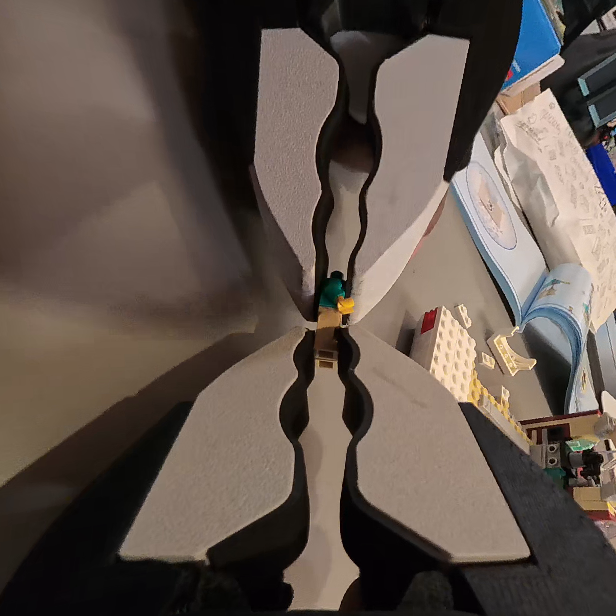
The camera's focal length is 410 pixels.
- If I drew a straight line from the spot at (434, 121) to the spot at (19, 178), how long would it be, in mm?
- Somewhere around 121 mm.
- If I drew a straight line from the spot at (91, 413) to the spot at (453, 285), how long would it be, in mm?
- Somewhere around 239 mm.
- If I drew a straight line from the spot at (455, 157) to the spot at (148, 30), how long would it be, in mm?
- Somewhere around 128 mm.
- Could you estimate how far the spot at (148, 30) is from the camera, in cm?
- It's about 17.6 cm away.
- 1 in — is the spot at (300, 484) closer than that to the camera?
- no
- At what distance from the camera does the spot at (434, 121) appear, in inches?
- Approximately 5.3 in.
